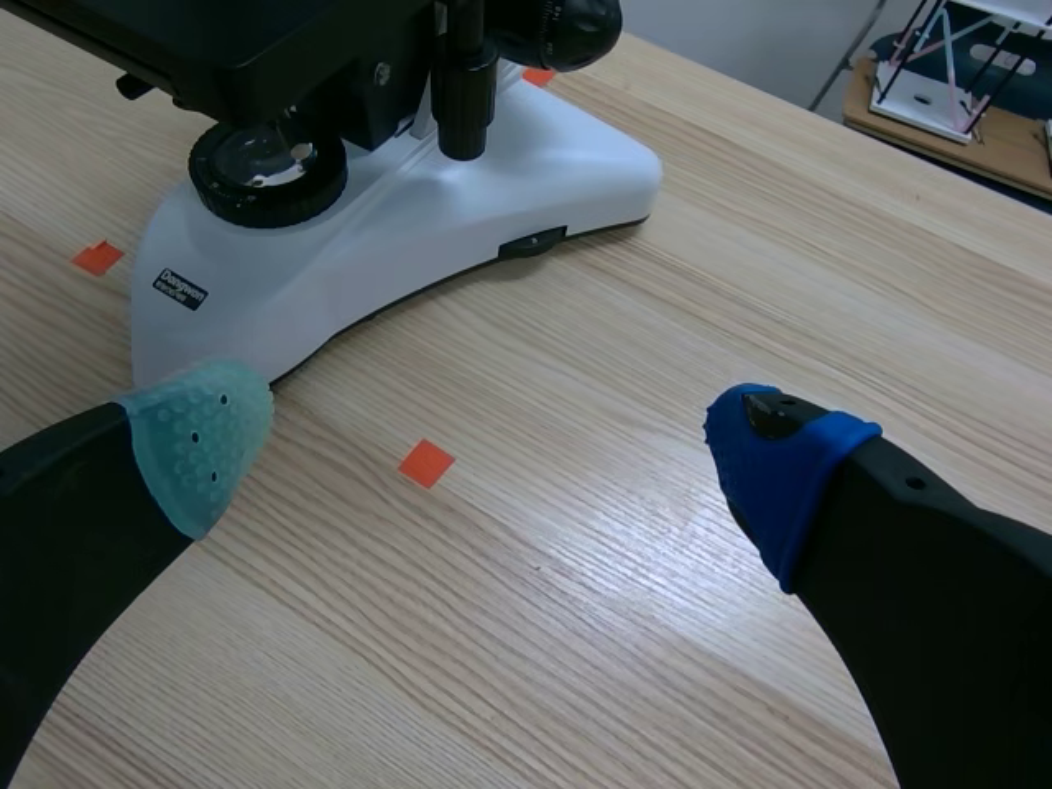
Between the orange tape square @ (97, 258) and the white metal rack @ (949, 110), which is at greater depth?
white metal rack
